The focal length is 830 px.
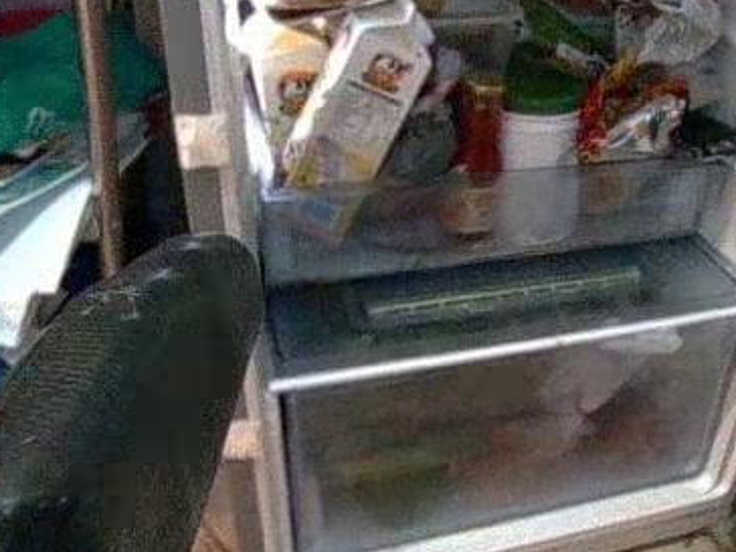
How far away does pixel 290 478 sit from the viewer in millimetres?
769

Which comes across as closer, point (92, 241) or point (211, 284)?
point (211, 284)

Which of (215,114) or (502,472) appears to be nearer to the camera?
(215,114)

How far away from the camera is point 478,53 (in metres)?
0.749

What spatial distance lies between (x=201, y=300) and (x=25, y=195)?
712 mm

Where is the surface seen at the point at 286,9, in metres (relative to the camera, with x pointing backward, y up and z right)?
(-0.682, 0.220, -0.067)

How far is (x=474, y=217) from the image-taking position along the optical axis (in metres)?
0.787

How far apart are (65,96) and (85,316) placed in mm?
785

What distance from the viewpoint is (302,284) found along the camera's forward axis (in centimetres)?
79.3

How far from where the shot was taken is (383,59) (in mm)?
684

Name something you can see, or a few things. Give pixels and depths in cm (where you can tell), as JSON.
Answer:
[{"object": "red-capped bottle", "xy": [480, 146], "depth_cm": 75.2}, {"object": "clear crisper drawer", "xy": [500, 419]}, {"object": "tilted carton", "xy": [348, 106], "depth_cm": 70.1}, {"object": "white tub", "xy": [540, 154], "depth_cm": 76.6}]

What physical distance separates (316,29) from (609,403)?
1.500 feet

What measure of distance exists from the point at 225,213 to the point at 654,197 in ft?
1.495

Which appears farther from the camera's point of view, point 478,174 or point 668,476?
point 668,476

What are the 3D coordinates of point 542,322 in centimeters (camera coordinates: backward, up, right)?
(-76.8, -4.4, 16.4)

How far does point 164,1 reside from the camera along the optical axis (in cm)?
49.5

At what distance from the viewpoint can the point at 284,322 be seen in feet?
2.507

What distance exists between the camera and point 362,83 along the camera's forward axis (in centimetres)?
69.3
